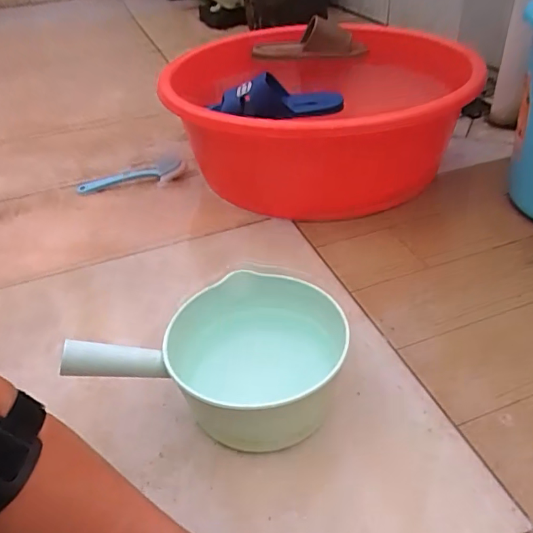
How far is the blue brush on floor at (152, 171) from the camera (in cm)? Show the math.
Edges: (78, 194), (183, 161)
Physical span ≈ 22.4 cm
Span in the image = sqrt((183 - 78)^2 + (194 - 161)^2) = 110 px
Focal length ≈ 500 px
Distance from the camera = focal length * physical span / span in the image = 500 * 22.4 / 110 = 101.8 cm
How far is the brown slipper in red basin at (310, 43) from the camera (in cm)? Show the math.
Edges: (252, 51), (366, 48)
Physical span ≈ 24.6 cm
Span in the image = sqrt((366 - 252)^2 + (51 - 48)^2) = 114 px
Distance from the camera = focal length * physical span / span in the image = 500 * 24.6 / 114 = 107.9 cm
